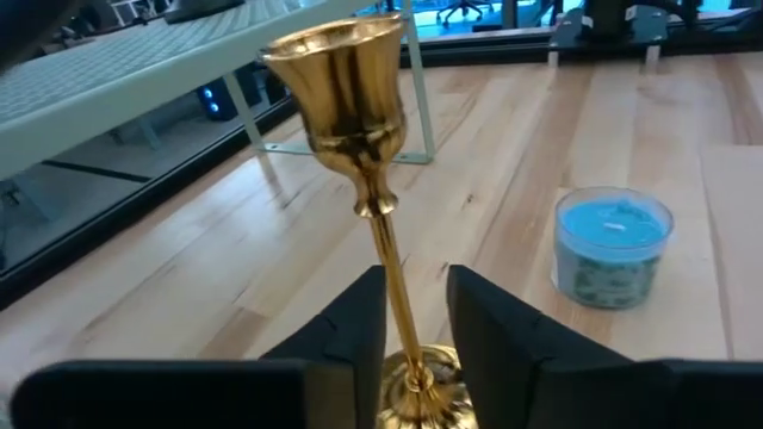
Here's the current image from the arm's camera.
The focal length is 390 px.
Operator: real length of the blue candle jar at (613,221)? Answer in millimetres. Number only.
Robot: 64
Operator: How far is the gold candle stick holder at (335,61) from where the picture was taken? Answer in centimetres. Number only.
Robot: 7.4
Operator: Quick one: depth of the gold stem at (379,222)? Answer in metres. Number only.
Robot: 0.103
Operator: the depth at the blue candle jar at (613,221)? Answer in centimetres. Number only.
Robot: 18.9
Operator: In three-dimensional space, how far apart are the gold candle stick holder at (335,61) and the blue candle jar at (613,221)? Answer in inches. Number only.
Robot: 6.7
